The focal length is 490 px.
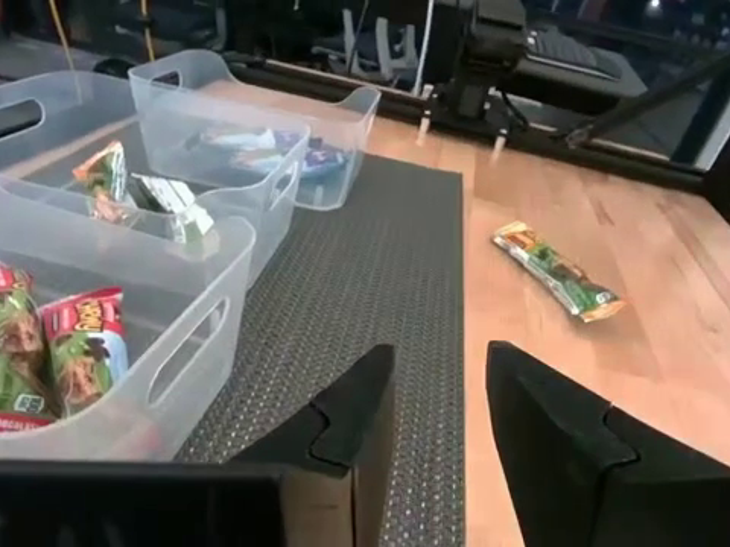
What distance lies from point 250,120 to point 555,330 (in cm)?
29.5

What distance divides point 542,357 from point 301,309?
16.3 centimetres

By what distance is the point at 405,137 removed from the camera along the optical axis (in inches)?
25.84

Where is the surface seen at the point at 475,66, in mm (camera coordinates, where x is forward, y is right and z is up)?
(648, 147, 275)

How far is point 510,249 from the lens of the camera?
1.416ft

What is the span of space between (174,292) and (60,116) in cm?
20.0

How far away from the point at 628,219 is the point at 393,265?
0.341 m

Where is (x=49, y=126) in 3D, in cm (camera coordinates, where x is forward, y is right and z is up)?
(37.2, -23.4, 10.9)

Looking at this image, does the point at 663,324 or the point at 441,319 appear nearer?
the point at 441,319

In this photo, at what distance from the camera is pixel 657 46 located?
122.14 inches

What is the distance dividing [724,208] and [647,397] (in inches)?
19.20

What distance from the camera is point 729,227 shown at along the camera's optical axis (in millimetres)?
608

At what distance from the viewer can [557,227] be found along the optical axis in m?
0.509

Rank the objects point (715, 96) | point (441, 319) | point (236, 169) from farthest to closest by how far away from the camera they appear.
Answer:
point (715, 96)
point (236, 169)
point (441, 319)

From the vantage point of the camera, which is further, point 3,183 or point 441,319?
point 441,319

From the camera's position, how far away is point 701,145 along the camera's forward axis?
128.02 inches

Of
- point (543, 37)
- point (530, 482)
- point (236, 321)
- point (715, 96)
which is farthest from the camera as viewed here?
point (715, 96)

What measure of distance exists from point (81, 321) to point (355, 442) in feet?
0.708

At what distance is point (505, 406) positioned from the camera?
0.087m

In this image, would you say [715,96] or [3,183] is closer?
[3,183]

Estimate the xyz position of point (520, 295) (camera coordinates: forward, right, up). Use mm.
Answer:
(384, 123, -17)

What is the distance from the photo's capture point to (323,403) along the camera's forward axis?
2.96 inches

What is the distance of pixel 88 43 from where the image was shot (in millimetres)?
3323
